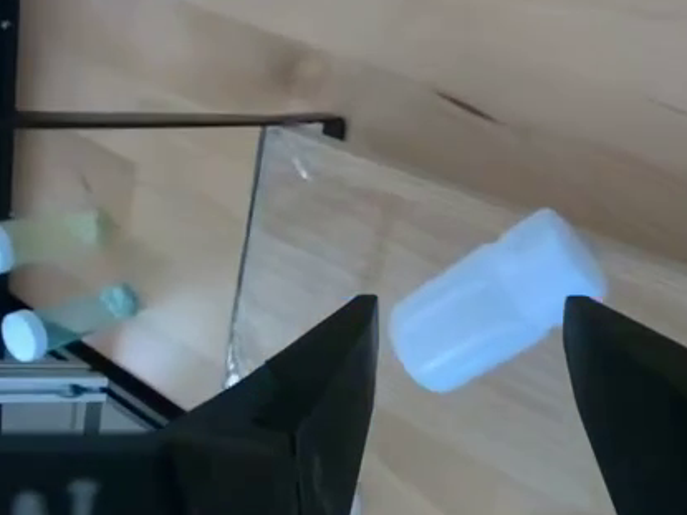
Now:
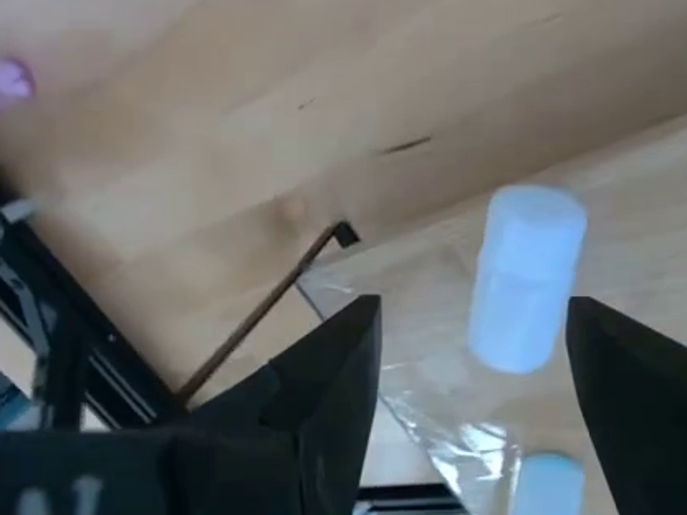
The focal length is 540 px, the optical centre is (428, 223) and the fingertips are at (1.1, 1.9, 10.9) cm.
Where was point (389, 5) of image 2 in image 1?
out of view
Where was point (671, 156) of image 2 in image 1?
out of view
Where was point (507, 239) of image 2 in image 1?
[524, 255]
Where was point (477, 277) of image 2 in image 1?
[454, 265]
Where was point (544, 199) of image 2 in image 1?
[583, 251]
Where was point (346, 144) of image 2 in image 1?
[414, 58]
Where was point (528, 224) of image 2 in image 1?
[556, 259]
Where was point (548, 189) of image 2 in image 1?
[587, 247]
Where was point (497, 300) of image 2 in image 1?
[460, 300]
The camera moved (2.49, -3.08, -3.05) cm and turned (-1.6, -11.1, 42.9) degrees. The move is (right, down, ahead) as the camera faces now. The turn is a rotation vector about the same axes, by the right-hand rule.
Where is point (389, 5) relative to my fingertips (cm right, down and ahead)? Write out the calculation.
In image 1: out of view, so can't triangulate
Estimated depth ≈ 21.4 cm
Right of the camera = (x - centre x) × depth / focal length = (389 - 428) × 21.4 / 540 = -1.5 cm
Down from the camera = (y - centre y) × depth / focal length = (5 - 223) × 21.4 / 540 = -8.6 cm
From the fingertips = (right, down, depth) - fingertips = (-1.5, -8.6, 21.4) - (1.1, 1.9, 10.9) = (-2.6, -10.5, 10.5) cm
Would the fingertips close on that exact spot? no
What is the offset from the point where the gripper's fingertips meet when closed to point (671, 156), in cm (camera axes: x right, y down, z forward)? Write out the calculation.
In image 1: out of view, so can't triangulate
Estimated depth ≈ 16.8 cm
Right of the camera = (x - centre x) × depth / focal length = (671 - 428) × 16.8 / 540 = 7.6 cm
Down from the camera = (y - centre y) × depth / focal length = (156 - 223) × 16.8 / 540 = -2.1 cm
From the fingertips = (right, down, depth) - fingertips = (7.6, -2.1, 16.8) - (1.1, 1.9, 10.9) = (6.5, -4.0, 5.9) cm
Would the fingertips close on that exact spot? no
